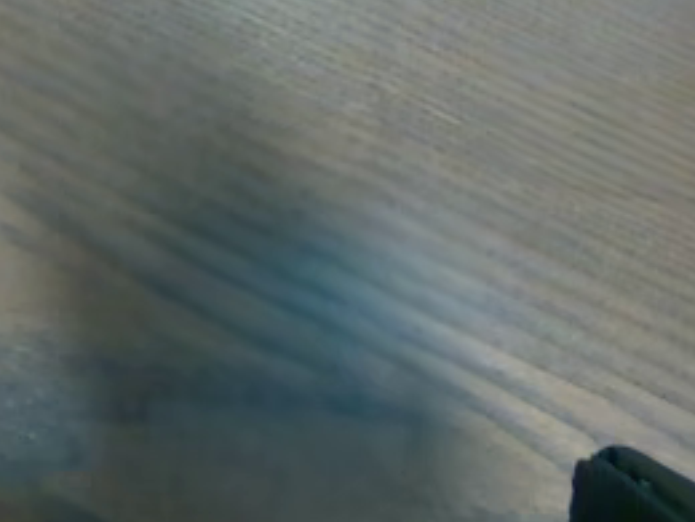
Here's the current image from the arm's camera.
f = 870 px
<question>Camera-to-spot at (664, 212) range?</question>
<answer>roughly 9.5 inches</answer>
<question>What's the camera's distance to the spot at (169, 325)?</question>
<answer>roughly 7.2 inches</answer>
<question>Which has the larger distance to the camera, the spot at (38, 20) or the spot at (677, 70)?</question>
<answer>the spot at (677, 70)</answer>
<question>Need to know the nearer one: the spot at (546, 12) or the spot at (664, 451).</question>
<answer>the spot at (664, 451)</answer>
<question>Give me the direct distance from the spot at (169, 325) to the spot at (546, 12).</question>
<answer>roughly 5.7 inches</answer>
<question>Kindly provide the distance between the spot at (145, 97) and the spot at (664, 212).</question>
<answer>roughly 5.3 inches</answer>
